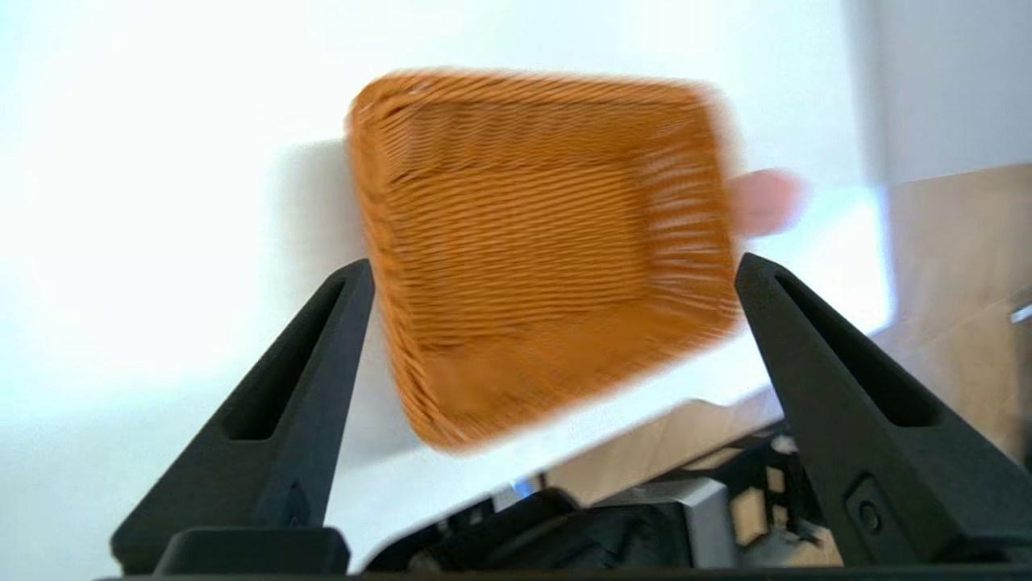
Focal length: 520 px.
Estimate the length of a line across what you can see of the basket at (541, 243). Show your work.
Actual size ≈ 20.0 cm
Opposite edges: (522, 77), (575, 400)
Apparent size = sqrt((575 - 522)^2 + (400 - 77)^2) = 327 px
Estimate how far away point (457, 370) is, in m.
0.348
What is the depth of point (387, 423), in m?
0.345
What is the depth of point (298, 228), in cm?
31.8
